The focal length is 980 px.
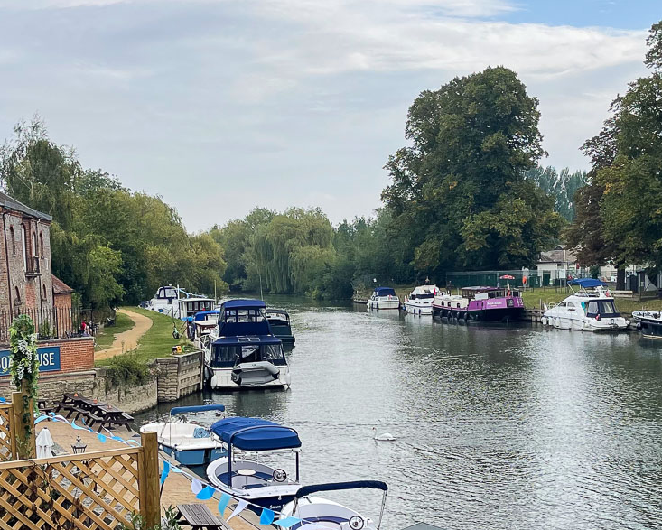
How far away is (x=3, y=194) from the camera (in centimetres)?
5155

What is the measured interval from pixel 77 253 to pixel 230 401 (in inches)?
926

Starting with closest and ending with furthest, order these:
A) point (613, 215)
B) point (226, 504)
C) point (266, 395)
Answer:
point (226, 504) < point (266, 395) < point (613, 215)

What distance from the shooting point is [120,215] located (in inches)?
2864

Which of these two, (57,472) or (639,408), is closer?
(57,472)

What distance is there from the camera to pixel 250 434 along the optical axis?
2181 cm

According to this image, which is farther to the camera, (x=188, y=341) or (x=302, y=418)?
(x=188, y=341)

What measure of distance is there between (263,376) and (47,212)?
2478 cm

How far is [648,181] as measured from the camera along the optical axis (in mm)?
67632

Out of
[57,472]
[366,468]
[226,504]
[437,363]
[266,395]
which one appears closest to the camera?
[57,472]

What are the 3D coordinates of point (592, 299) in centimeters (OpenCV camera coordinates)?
(1780, 241, 6681)

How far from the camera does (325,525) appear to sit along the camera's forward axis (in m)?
17.5

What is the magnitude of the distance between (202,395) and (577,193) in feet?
154

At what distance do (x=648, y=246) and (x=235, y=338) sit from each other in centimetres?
3656

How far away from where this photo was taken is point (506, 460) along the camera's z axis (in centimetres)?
2667

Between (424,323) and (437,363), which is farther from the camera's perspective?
(424,323)

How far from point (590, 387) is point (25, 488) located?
117 ft

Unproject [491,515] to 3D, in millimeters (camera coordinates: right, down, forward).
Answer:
(3514, 5473, 21003)

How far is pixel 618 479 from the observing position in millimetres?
24168

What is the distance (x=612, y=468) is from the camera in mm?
25476

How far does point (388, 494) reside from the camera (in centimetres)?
2315

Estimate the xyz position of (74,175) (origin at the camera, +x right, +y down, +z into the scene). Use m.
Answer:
(-19.42, -6.65, 74.91)

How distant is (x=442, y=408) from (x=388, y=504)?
14.0 m
